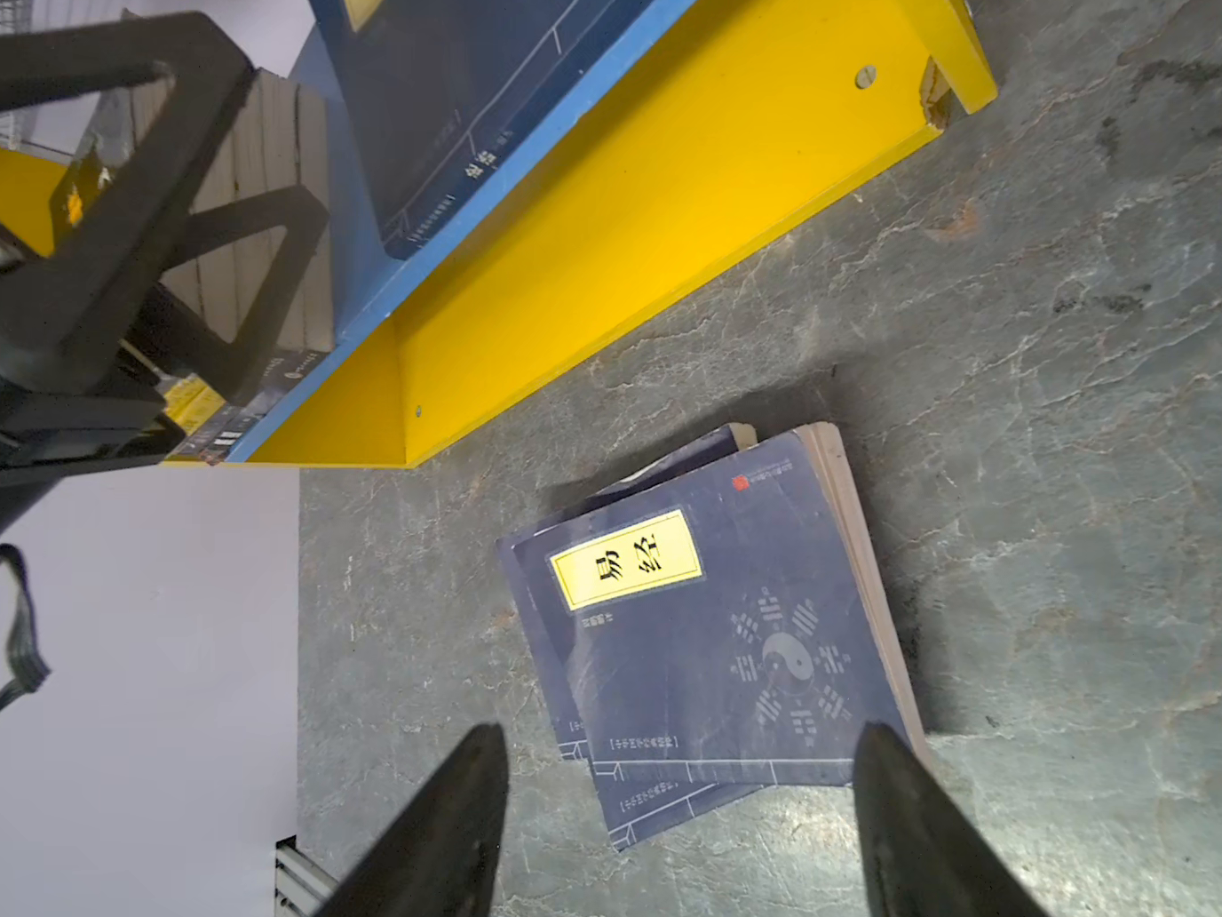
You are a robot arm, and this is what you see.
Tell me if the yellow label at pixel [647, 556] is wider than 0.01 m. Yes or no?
Yes
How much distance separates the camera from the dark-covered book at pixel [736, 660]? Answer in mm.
Roughly 277 mm from the viewpoint.
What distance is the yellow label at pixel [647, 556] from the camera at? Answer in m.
Roughly 0.305 m from the viewpoint.
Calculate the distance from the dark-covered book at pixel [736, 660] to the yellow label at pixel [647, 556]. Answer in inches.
They're about 2.5 in apart.
